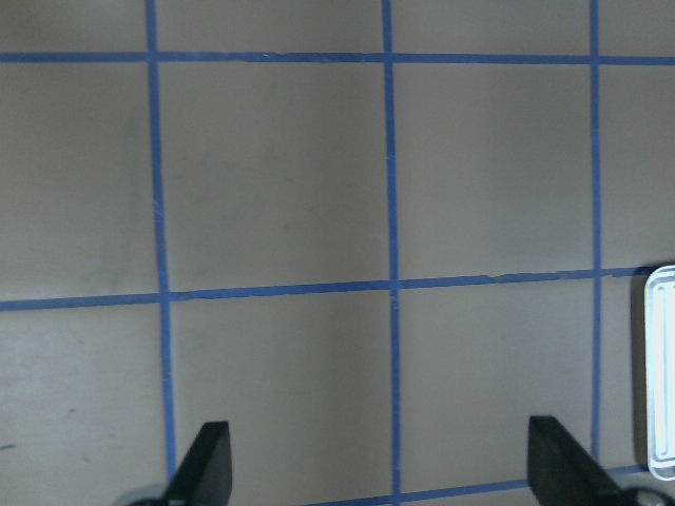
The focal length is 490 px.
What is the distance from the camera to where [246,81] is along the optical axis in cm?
49.4

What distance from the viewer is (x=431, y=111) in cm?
52.2

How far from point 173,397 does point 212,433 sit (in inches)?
15.87

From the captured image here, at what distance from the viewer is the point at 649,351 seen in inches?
22.57

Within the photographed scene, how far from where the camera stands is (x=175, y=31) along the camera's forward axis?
18.97 inches

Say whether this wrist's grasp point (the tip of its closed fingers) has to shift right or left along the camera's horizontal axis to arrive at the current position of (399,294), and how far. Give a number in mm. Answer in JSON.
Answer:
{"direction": "right", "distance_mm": 52}

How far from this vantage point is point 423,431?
543mm

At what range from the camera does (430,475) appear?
1.795 ft

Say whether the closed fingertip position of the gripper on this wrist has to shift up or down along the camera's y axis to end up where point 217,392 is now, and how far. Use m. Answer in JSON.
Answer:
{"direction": "down", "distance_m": 0.087}

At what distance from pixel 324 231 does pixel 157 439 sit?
10.79 inches

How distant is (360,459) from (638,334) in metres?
0.354

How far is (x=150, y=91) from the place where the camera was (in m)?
0.482

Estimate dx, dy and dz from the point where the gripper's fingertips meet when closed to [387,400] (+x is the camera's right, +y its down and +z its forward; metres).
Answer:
(0.040, 0.103, 0.375)

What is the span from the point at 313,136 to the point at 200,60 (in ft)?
0.437

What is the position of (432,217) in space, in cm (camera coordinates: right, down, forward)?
(10.0, -3.8, 52.9)

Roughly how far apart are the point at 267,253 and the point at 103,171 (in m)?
0.178

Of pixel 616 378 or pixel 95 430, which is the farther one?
pixel 616 378

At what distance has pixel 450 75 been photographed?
0.522 meters

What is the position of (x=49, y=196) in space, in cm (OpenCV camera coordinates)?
(-28.2, -5.5, 47.5)

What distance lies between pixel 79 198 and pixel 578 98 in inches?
21.13

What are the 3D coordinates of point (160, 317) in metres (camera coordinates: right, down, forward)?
(-0.181, 0.066, 0.497)

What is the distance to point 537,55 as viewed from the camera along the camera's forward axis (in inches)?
21.03

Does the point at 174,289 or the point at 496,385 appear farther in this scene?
the point at 496,385

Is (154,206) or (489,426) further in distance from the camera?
(489,426)

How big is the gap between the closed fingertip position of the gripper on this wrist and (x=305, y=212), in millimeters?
367
